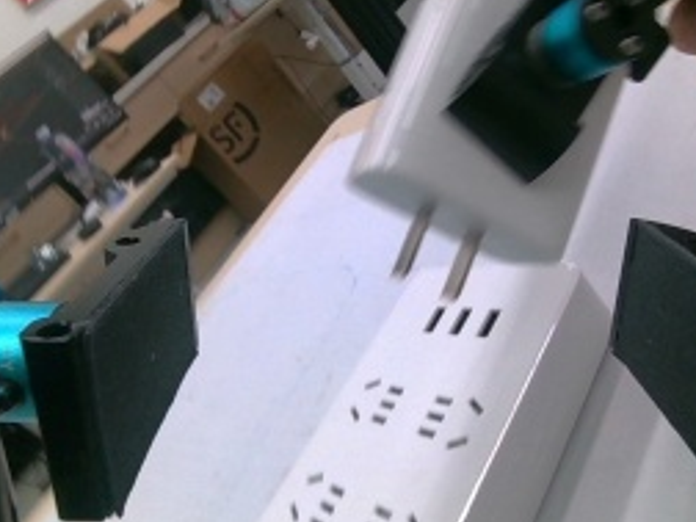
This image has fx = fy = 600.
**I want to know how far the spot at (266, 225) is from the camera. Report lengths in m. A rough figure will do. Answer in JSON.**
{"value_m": 0.57}

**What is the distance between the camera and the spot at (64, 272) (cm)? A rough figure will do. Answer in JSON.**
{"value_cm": 140}

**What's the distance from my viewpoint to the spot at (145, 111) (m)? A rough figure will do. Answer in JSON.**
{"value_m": 2.65}

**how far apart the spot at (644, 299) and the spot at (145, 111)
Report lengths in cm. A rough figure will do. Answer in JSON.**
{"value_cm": 280}

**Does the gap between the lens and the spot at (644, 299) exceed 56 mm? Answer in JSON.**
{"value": true}

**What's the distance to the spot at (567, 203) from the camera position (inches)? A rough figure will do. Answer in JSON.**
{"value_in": 5}

